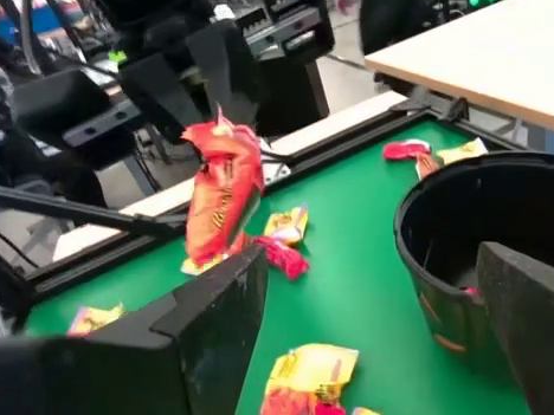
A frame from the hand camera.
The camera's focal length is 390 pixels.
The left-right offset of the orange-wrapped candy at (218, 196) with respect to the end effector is 6.4 cm to the left.
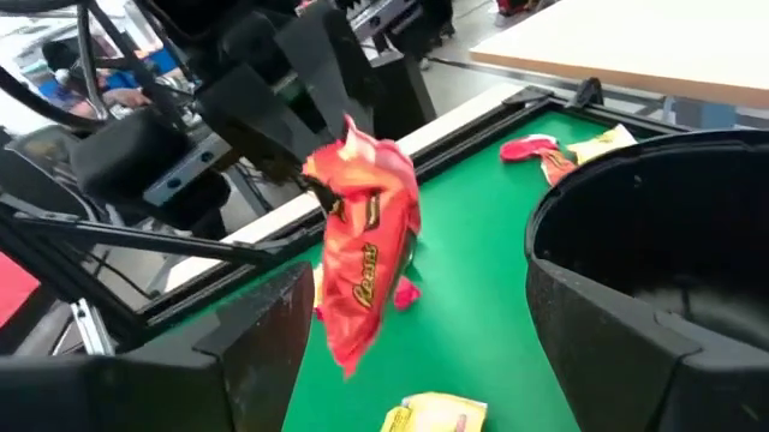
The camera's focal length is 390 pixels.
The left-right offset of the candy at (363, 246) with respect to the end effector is 1.7 cm to the left.
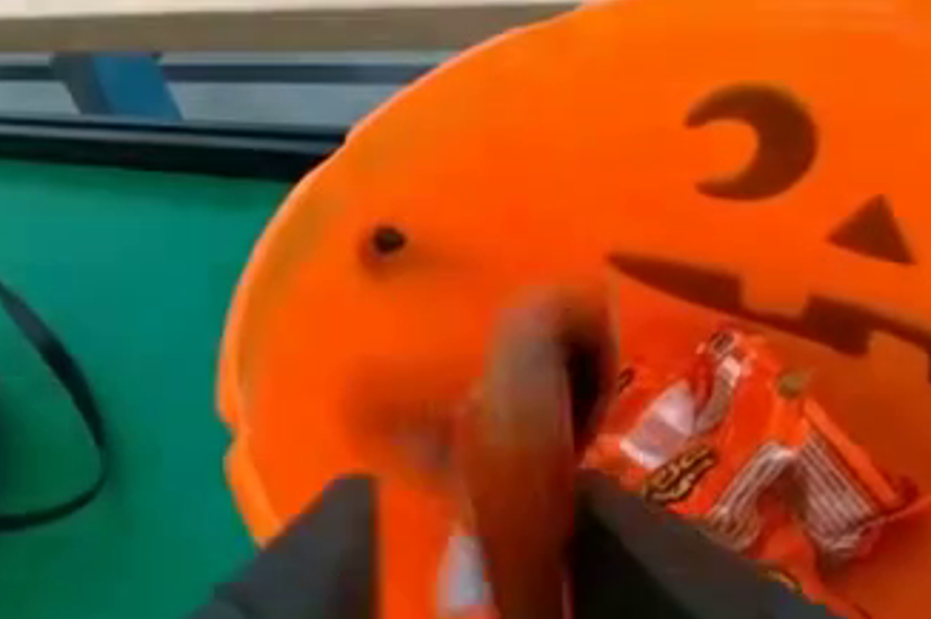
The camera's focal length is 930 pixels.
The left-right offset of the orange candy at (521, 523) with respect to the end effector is 0.4 cm to the right.
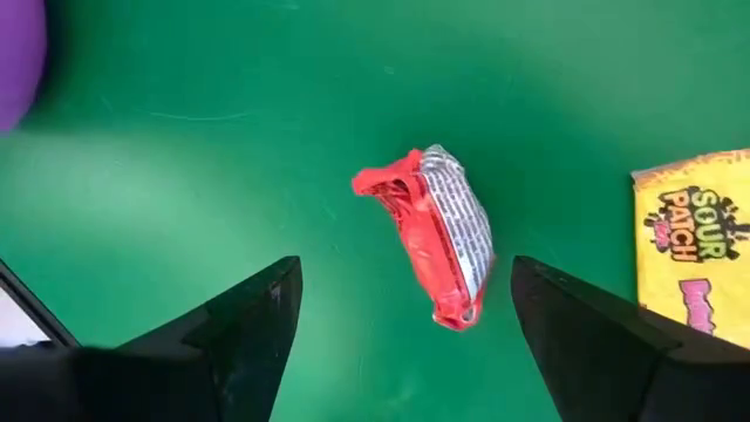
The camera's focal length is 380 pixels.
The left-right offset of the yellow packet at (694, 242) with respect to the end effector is 8.8 cm to the right.
